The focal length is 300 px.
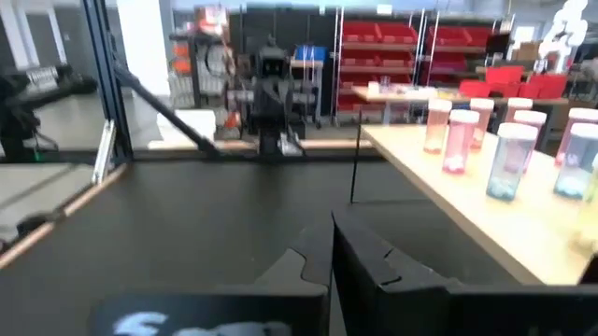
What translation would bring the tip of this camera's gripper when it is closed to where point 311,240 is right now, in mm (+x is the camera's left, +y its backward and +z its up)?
(8, 31, 0)

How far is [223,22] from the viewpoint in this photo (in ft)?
10.722

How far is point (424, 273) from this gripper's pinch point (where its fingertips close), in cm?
5.1

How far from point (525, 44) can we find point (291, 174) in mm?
3851

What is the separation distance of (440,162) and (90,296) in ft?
1.405

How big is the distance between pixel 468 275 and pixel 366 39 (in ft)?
15.123

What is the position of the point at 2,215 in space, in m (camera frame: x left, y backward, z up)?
(0.518, -0.521, -0.079)

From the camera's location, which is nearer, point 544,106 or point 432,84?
point 544,106

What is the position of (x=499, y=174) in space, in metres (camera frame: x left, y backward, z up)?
(-0.169, -0.255, -0.004)

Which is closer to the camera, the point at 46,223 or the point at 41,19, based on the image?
the point at 46,223

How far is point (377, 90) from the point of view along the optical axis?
2.806 meters

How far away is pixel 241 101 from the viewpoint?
58.3 centimetres

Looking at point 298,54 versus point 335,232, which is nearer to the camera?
point 335,232

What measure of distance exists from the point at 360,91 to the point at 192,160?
230.7cm

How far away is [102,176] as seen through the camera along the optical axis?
0.648 meters

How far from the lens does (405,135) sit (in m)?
0.459

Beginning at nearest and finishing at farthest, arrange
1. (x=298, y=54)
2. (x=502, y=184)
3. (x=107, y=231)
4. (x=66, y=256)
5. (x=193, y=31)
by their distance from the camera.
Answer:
(x=502, y=184) < (x=66, y=256) < (x=107, y=231) < (x=193, y=31) < (x=298, y=54)

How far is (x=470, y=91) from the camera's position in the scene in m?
2.640

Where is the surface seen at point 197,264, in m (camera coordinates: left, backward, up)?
(0.135, -0.395, -0.124)

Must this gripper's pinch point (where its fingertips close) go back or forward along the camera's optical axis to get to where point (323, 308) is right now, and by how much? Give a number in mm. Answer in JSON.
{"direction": "back", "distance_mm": 74}

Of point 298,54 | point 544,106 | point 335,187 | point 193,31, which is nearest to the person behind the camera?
point 335,187

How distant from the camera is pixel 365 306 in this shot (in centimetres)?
6.6

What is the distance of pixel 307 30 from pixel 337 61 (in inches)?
25.17

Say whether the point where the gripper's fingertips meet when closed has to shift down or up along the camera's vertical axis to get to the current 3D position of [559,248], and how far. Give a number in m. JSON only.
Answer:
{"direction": "down", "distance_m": 0.032}

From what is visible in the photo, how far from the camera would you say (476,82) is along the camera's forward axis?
8.640ft

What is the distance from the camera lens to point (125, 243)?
1.433ft

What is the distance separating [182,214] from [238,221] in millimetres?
103
